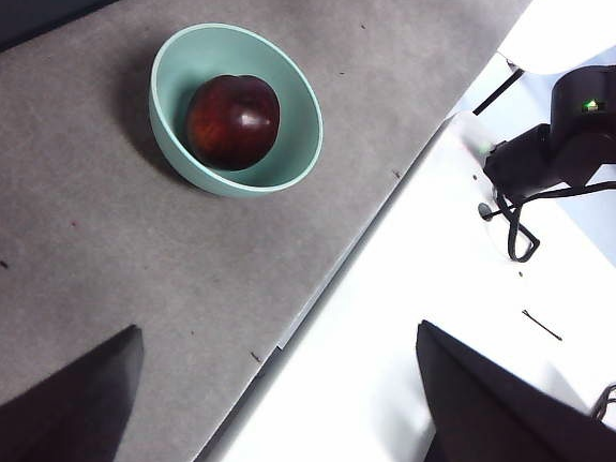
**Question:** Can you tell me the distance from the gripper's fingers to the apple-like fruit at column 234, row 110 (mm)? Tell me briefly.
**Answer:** roughly 209 mm

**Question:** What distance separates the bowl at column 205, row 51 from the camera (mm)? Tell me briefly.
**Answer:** 337 mm, roughly.

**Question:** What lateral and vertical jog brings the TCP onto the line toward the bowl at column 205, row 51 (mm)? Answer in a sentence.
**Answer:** Go 54 mm to the left and 61 mm up.

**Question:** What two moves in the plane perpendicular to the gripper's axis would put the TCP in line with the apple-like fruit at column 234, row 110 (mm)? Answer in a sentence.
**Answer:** The sideways and vertical offset from the gripper's axis to the apple-like fruit at column 234, row 110 is 31 mm to the left and 28 mm up.

